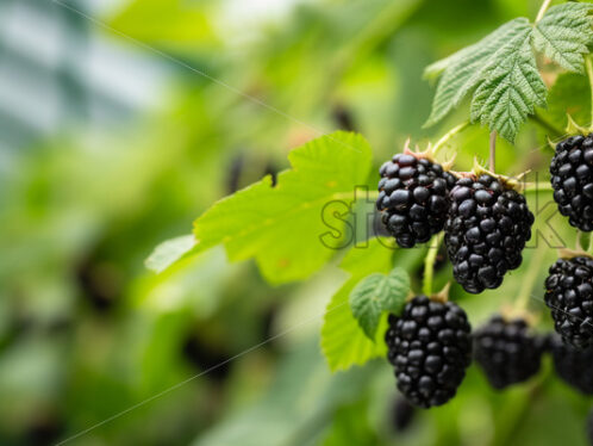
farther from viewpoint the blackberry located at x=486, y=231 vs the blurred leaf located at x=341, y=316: The blurred leaf
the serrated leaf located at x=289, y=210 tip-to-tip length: 6.1 cm
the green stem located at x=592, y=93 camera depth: 25.3 cm
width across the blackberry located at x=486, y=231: 1.9 cm
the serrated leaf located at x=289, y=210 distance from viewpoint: 28.9 cm
